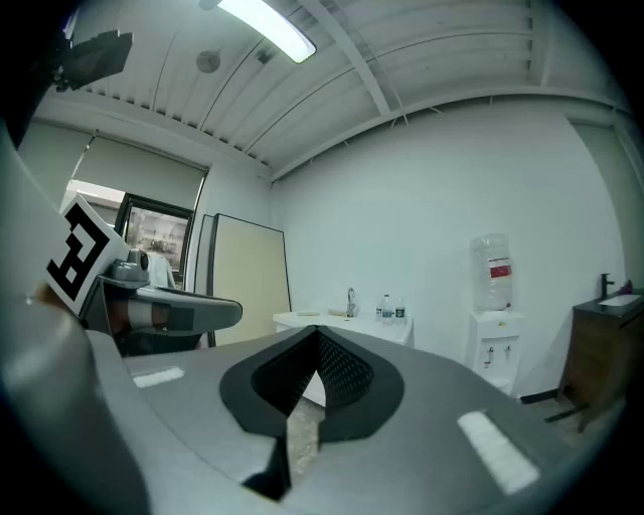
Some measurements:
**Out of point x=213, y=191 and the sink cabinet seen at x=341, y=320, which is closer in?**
The sink cabinet seen at x=341, y=320 is closest.

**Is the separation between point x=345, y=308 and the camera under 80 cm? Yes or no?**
No.

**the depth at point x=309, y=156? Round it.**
Approximately 190 cm.

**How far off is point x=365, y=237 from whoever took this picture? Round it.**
The camera is 137 cm from point x=365, y=237.

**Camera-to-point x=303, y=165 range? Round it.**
It's about 211 cm away.

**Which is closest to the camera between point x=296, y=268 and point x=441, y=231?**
The nearer one is point x=441, y=231.

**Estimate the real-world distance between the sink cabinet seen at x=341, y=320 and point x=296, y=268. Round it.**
approx 92 cm

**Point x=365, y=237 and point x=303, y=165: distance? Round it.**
I'd say 157 cm.

